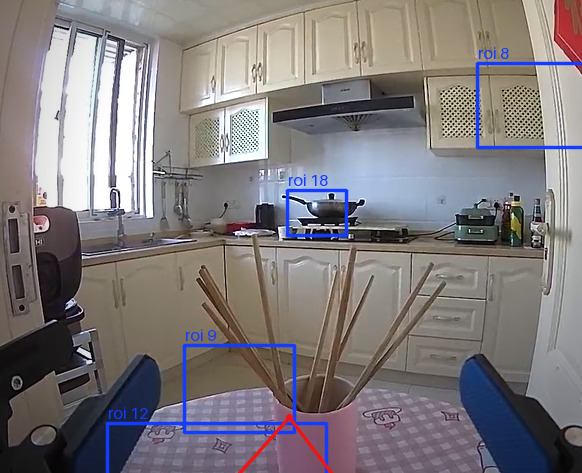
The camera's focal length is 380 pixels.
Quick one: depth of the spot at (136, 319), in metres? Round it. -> About 1.8 metres.
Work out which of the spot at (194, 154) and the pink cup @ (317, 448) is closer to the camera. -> Should be the pink cup @ (317, 448).
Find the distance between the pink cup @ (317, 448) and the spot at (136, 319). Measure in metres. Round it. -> approx 1.7 metres
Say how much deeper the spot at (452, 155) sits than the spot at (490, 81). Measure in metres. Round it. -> 0.4 metres behind.
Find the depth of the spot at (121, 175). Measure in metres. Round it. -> About 2.4 metres from the camera.
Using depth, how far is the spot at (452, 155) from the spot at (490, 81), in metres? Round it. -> Straight line: 0.5 metres.
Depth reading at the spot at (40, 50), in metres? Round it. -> The depth is 0.4 metres.
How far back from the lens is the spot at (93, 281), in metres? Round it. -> It's 1.6 metres away.
